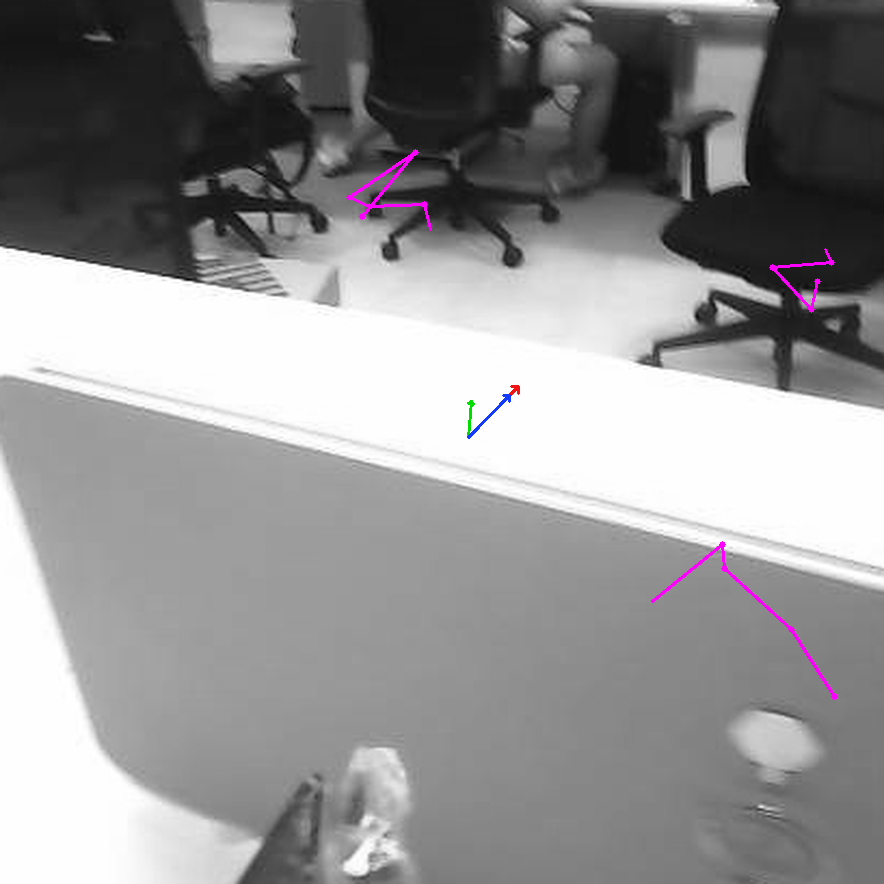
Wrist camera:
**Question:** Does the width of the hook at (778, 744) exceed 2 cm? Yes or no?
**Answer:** yes

